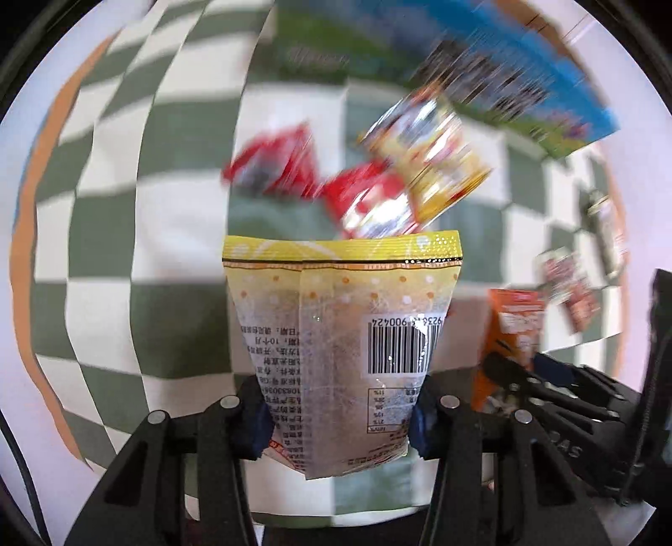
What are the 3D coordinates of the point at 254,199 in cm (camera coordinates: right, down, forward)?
(-5.8, -6.0, 16.5)

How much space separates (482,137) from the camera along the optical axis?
0.188m

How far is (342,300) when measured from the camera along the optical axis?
7.8 cm

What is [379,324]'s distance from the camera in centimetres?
7.8

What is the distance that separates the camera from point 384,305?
0.256ft

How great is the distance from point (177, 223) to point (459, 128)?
0.246 metres

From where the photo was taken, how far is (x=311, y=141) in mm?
166

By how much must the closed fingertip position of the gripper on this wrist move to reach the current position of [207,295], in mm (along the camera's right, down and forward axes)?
(-91, -28, 33)

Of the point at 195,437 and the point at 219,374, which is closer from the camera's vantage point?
the point at 195,437

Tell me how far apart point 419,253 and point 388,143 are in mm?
136

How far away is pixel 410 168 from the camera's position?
17.4 centimetres

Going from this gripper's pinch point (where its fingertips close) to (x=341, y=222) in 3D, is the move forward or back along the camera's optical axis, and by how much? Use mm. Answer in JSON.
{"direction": "forward", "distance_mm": 43}

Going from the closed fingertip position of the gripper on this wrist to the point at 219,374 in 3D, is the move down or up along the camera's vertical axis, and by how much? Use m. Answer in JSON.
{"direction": "down", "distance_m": 0.030}

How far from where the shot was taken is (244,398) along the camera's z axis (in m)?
0.081

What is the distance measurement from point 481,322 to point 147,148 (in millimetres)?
316

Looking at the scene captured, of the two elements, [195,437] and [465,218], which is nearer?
[195,437]

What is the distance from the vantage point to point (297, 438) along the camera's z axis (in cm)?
8.2

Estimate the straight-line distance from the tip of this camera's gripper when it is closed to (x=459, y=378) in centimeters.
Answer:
13.2

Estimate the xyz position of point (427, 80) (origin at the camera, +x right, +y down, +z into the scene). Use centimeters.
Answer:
(7.9, -18.2, 16.5)

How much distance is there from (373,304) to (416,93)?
0.686 ft

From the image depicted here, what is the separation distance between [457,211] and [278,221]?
0.139 meters

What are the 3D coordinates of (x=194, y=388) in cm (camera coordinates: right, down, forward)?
(-11.0, 7.9, 16.4)

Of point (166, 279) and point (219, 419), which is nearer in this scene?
point (219, 419)

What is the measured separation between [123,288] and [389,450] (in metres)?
0.204

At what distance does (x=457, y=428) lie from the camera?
2.49 inches
